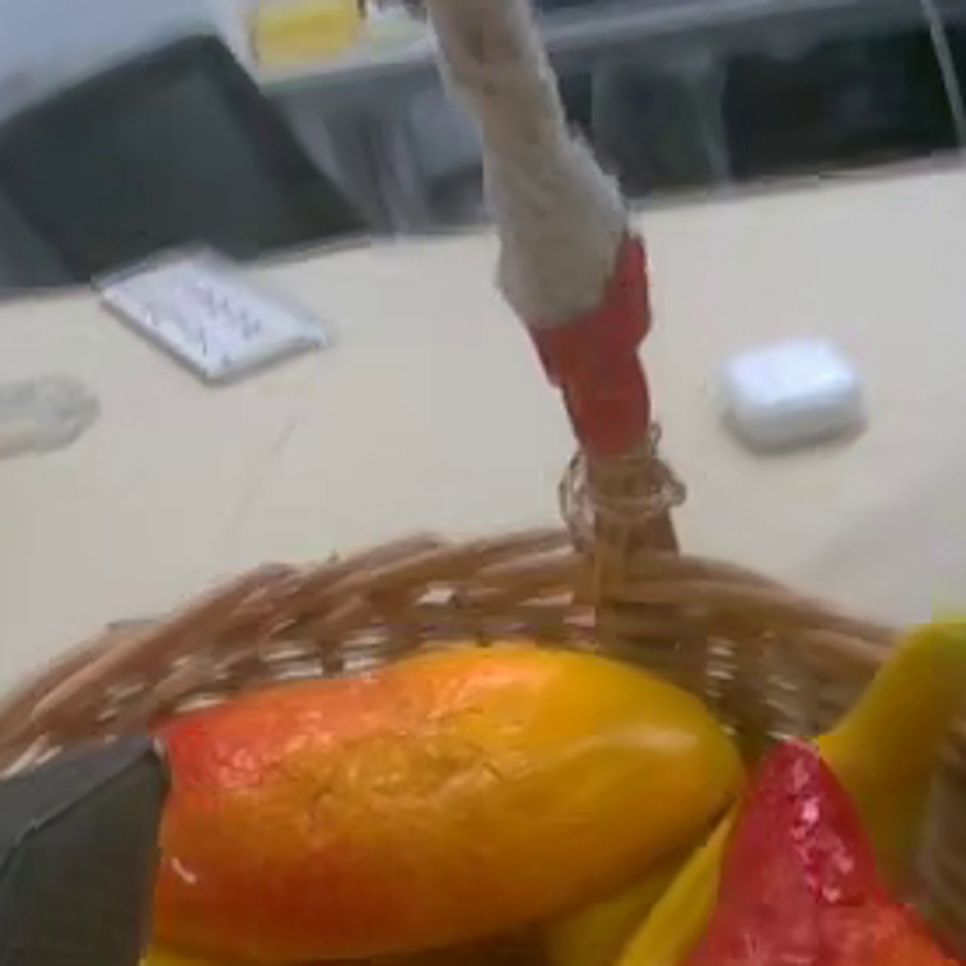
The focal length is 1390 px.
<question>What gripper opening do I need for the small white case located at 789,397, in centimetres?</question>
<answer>Roughly 5.0cm.</answer>
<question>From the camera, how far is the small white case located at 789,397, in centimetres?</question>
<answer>I'd estimate 51.1cm.</answer>
